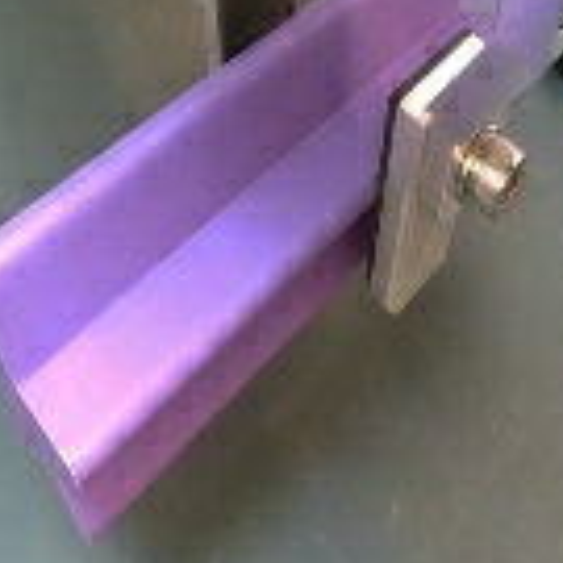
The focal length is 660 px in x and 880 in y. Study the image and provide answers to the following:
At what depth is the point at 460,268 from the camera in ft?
0.631

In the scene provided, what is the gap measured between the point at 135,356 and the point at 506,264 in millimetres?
124

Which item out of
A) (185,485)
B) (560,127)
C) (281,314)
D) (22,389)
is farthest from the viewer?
(560,127)

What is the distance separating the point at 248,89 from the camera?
127 millimetres

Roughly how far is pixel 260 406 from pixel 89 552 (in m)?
0.050

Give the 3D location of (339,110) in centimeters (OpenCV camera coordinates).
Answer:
(1.3, -2.9, 14.7)

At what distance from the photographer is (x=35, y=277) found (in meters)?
0.105

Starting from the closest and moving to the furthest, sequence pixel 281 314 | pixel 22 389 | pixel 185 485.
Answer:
pixel 22 389 → pixel 281 314 → pixel 185 485

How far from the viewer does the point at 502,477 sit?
0.519ft

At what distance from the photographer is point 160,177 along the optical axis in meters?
0.116

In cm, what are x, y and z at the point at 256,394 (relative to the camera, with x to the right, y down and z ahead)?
(-0.7, 2.2, 17.2)

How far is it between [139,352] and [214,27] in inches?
2.48

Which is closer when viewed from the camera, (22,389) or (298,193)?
(22,389)

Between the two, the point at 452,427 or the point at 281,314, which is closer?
the point at 281,314

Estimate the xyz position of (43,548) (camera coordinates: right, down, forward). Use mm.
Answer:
(-56, 47, 151)

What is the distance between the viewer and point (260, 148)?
13.2 centimetres

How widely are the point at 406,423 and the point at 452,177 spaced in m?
0.066

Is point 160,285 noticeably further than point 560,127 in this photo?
No

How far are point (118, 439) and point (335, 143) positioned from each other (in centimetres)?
6.6

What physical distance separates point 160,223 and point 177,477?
0.061 meters

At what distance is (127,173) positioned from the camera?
0.367 ft

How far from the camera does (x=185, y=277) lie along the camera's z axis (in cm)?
11.8

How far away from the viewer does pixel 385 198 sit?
0.123 meters
